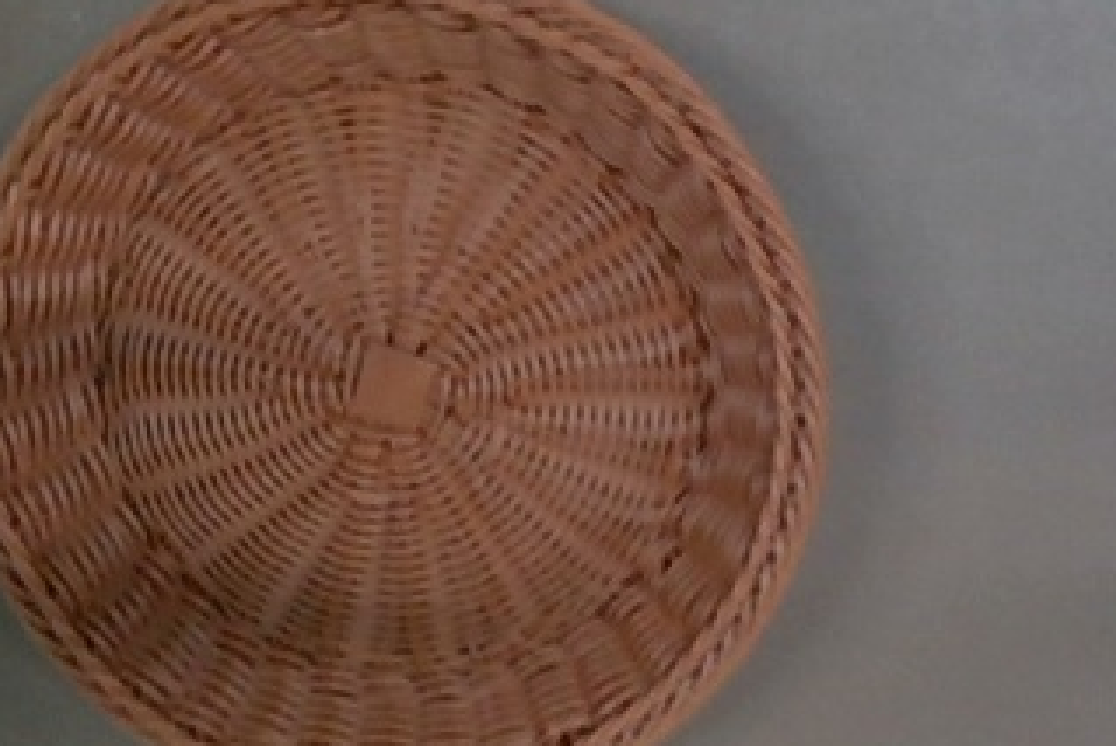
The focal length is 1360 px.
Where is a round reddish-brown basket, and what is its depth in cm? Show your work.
Pixel: (383, 376)
Opposite edges: (88, 58), (688, 714)
Apparent size = sqrt((688 - 88)**2 + (714 - 58)**2) = 889 px
Real size ~ 29.1 cm
Depth = focal length * real size / apparent size = 1360 * 29.1 / 889 = 44.5 cm
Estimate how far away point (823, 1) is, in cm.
47.3
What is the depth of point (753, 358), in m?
0.458
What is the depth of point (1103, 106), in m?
0.476
